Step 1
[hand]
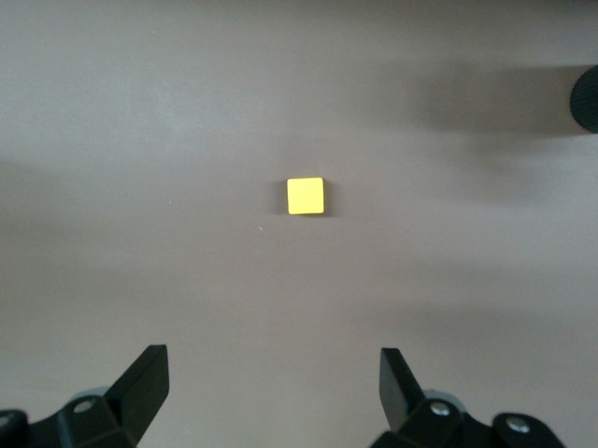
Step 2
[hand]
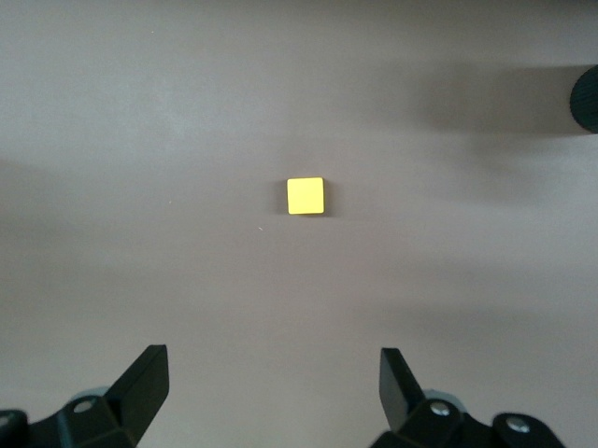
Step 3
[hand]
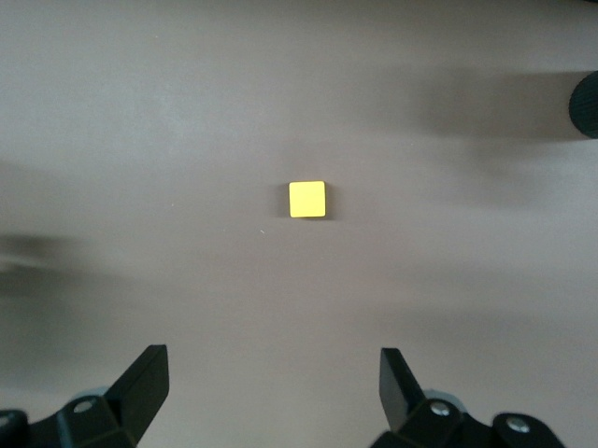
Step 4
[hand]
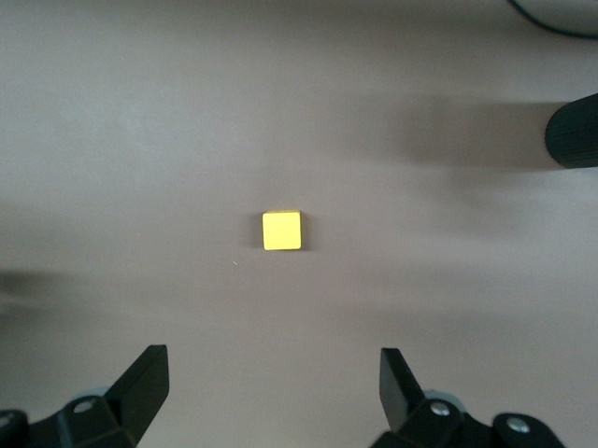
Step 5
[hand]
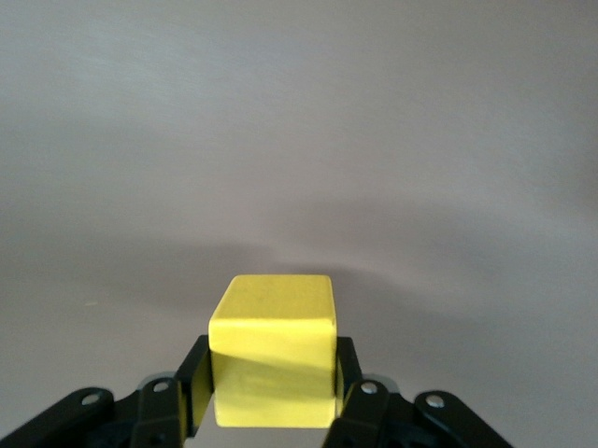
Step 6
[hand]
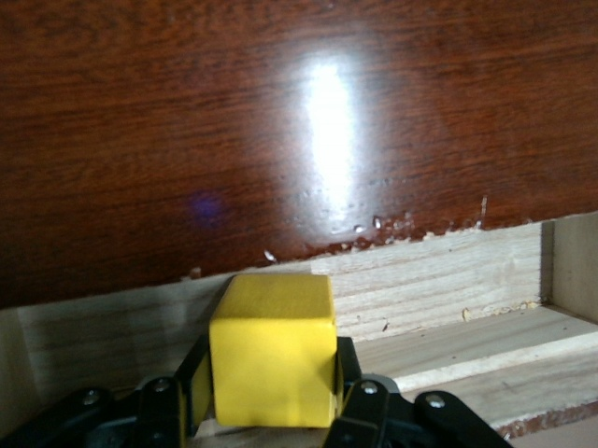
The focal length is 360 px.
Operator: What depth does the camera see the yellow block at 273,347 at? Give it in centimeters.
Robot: 13.9 centimeters
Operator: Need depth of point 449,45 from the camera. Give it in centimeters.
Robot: 10.8 centimeters
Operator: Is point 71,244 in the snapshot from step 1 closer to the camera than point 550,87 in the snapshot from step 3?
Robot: no
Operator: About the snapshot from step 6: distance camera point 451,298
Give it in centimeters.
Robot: 21.7 centimeters
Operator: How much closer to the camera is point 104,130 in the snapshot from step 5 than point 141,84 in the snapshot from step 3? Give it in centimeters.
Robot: 32.2 centimeters
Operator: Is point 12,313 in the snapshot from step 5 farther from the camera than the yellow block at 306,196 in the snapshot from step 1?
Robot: no
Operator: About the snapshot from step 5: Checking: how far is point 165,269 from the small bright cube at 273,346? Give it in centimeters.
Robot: 14.2 centimeters
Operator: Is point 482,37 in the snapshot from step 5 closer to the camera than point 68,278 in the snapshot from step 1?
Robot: yes
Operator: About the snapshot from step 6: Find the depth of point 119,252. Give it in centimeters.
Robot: 9.5 centimeters
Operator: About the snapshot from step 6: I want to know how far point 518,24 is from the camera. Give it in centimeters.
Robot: 11.1 centimeters
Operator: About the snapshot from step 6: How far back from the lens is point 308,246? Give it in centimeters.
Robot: 10.6 centimeters
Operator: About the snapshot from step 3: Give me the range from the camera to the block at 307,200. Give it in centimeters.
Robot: 51.1 centimeters
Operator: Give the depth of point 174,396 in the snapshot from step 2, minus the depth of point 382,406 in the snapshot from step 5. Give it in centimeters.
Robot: 51.8 centimeters
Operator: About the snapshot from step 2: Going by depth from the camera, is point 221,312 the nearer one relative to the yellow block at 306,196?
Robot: no
